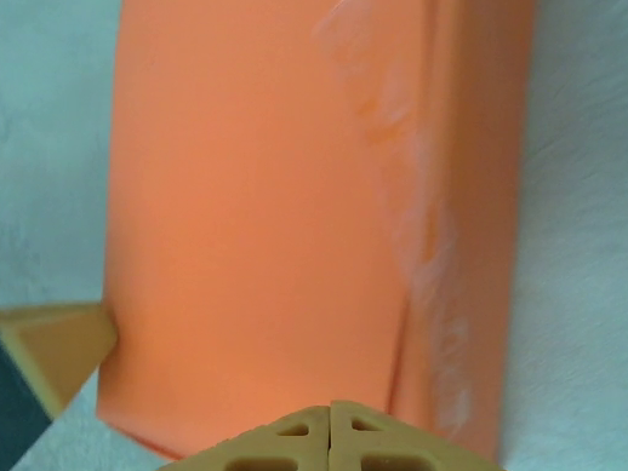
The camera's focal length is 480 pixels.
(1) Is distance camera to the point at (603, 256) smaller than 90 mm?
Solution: No
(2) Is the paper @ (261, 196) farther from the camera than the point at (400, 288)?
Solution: Yes
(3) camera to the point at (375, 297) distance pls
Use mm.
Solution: 127 mm.
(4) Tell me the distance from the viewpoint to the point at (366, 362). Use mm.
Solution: Somewhere near 129 mm.
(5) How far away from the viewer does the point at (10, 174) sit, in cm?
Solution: That's 44.4 cm.
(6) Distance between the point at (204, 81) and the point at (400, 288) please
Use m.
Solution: Around 0.098 m, point to point.
